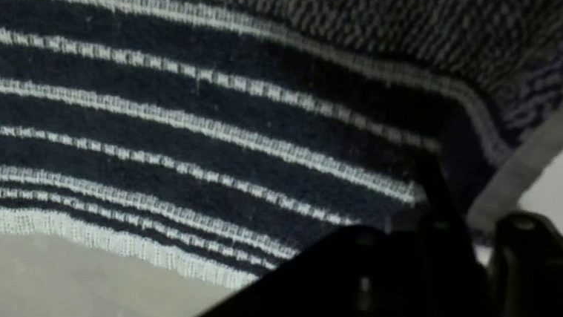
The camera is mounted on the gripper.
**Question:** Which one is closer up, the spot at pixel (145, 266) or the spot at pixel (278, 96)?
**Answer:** The spot at pixel (278, 96).

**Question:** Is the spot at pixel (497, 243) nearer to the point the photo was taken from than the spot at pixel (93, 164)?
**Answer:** Yes.

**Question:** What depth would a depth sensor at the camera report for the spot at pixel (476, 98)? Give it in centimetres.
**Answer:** 15.0 cm.

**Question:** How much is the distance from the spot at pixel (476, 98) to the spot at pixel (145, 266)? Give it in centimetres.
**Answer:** 18.6 cm.

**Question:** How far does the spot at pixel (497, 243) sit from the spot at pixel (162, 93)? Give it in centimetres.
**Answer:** 12.4 cm.

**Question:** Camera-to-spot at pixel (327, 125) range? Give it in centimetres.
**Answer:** 17.9 cm.

